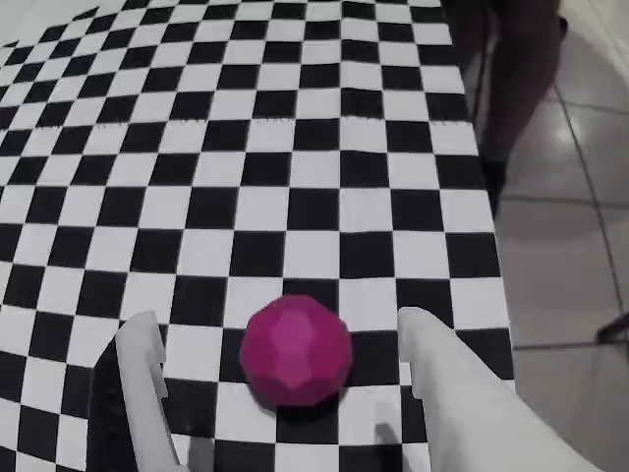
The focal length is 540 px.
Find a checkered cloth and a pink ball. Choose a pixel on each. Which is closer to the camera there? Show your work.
Checkered cloth: pixel (210, 159), depth ≈ 22.0 cm
Pink ball: pixel (296, 351), depth ≈ 14.4 cm
Comparison: 14.4 < 22.0
Closer to the camera: pink ball
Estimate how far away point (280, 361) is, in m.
0.144
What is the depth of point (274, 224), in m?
0.204
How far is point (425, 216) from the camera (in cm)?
20.9
